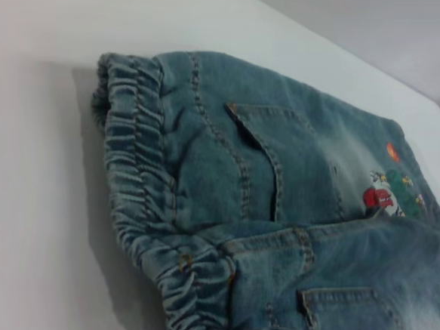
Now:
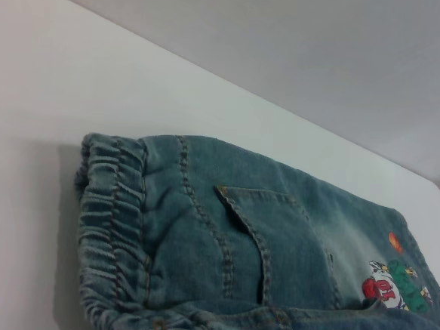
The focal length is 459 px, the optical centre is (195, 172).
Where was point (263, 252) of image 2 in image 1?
[276, 167]
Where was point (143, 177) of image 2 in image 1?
[160, 98]
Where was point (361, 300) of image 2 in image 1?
[363, 209]
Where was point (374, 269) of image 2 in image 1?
[374, 179]
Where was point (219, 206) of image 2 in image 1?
[231, 124]
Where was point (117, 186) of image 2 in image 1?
[138, 109]
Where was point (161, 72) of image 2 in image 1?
out of view
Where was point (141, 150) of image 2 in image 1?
[157, 70]
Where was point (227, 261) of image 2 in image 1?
[244, 178]
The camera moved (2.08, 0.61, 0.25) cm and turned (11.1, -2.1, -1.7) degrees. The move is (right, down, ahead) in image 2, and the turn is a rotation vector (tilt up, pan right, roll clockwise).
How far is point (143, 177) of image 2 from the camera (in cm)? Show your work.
Match in image 1: (160, 98)
Lens distortion: small
Without the rotation = (160, 98) rotated by (-11.1, 2.1, 1.7) degrees = (178, 187)
Disparity in x = 178 - 143 = 35 px
Pixels from centre = 178 - 195 = -17 px
Depth = (focal length × move right - pixels from centre × move ahead) / disparity = (459 × 2.08 - (-17) × 0.25) / 35 = (954.72 - (-4.25)) / 35 = 958.97 / 35 = 27.4 cm
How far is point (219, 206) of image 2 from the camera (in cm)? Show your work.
Match in image 1: (231, 124)
Lens distortion: small
Without the rotation = (231, 124) rotated by (-11.1, 2.1, 1.7) degrees = (248, 215)
Disparity in x = 248 - 219 = 29 px
Pixels from centre = 248 - 195 = 53 px
Depth = (focal length × move right - pixels from centre × move ahead) / disparity = (459 × 2.08 - 53 × 0.25) / 29 = (954.72 - 13.25) / 29 = 941.47 / 29 = 32.5 cm
